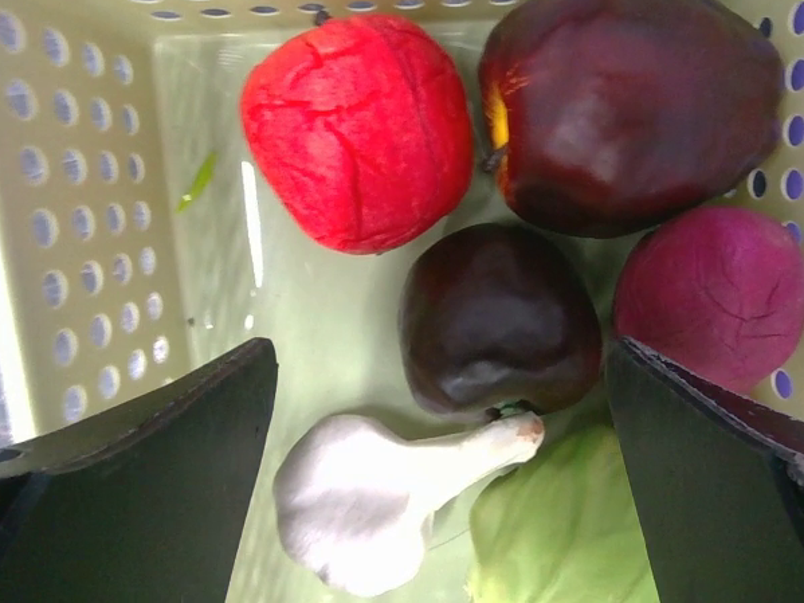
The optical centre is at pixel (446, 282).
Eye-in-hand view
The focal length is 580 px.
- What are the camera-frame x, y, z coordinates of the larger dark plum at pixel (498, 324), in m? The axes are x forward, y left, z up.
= (0.161, -0.014, -0.012)
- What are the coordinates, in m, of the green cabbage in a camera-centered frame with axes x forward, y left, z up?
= (0.166, -0.031, -0.069)
